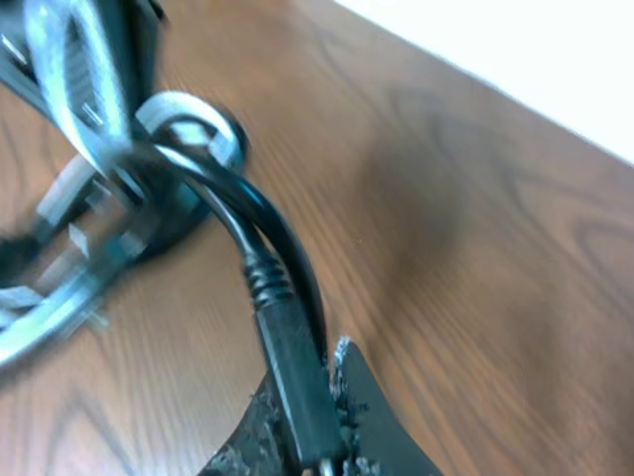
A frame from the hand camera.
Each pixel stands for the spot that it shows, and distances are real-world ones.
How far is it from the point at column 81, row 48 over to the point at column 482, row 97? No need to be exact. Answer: about 0.47 m
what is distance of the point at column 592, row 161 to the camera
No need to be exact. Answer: about 0.44 m
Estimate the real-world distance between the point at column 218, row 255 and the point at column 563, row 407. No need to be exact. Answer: about 0.32 m
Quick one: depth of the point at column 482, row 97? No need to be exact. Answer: about 0.52 m
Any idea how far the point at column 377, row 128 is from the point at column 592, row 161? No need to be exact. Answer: about 0.23 m
